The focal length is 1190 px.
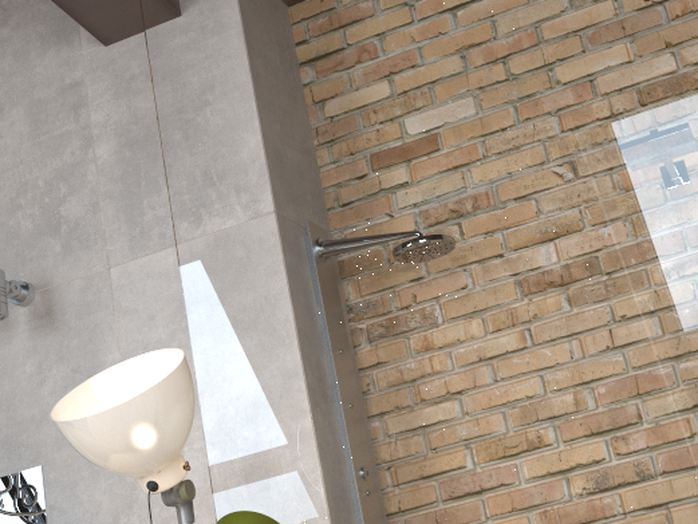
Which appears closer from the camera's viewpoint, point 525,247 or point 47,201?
point 525,247

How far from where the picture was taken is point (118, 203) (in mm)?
3770

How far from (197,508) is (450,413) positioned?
1168 mm

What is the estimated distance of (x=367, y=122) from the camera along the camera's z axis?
276cm

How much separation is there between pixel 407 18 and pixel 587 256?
0.74 meters

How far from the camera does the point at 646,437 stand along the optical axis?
7.68 feet

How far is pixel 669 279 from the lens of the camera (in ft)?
7.86

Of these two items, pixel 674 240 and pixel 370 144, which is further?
pixel 370 144

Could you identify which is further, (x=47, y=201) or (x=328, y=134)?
(x=47, y=201)

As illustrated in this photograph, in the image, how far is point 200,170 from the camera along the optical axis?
291 centimetres

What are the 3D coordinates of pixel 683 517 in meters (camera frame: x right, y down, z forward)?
(0.65, 0.50, 2.28)

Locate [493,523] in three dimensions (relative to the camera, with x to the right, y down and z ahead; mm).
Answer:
(297, 534, 2428)

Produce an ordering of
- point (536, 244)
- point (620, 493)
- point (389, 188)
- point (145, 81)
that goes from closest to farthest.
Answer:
point (620, 493) < point (536, 244) < point (389, 188) < point (145, 81)

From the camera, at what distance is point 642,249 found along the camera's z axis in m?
2.43

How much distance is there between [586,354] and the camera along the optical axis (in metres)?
2.43

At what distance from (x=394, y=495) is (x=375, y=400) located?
208 mm

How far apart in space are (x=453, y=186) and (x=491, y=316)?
311 mm

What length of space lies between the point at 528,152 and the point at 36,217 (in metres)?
1.91

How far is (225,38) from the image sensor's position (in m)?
2.97

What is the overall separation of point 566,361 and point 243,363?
0.75 metres

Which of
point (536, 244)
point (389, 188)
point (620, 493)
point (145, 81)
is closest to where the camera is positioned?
point (620, 493)

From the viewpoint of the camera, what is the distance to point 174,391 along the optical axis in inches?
85.1

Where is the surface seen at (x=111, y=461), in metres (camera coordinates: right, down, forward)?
(-0.42, 0.35, 2.16)
